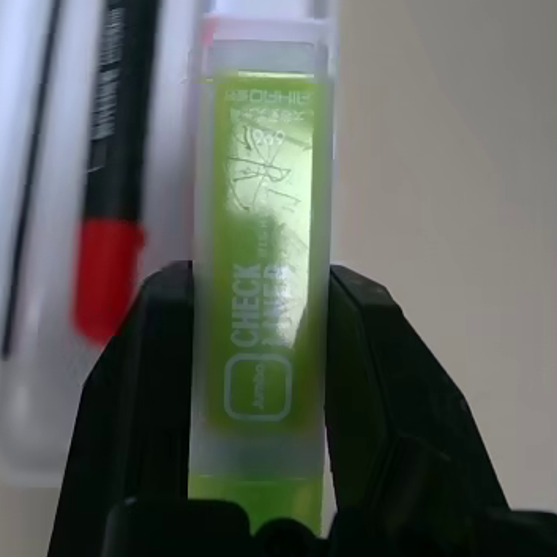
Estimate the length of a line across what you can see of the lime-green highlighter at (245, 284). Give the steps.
Physical span ≈ 2.2 cm
Opposite edges: (195, 283), (325, 287)
Span in the image = √((325 − 195)² + (287 − 283)²) = 130 px
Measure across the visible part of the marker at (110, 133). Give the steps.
Physical span ≈ 1.6 cm
Opposite edges: (91, 132), (146, 136)
Span in the image = √((146 − 91)² + (136 − 132)²) = 55 px
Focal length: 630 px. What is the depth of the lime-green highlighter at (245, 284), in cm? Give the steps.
Distance = focal length × physical span ÷ span in the image = 630 × 2.2 ÷ 130 = 10.7 cm
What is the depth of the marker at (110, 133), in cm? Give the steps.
Distance = focal length × physical span ÷ span in the image = 630 × 1.6 ÷ 55 = 18.3 cm
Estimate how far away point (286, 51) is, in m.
0.111
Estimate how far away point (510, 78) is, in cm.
18.8
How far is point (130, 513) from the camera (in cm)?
6.1
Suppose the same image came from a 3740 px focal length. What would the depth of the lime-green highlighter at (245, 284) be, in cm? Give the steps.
Distance = focal length × physical span ÷ span in the image = 3740 × 2.2 ÷ 130 = 63.3 cm
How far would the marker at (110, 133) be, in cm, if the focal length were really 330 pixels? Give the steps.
Distance = focal length × physical span ÷ span in the image = 330 × 1.6 ÷ 55 = 9.6 cm
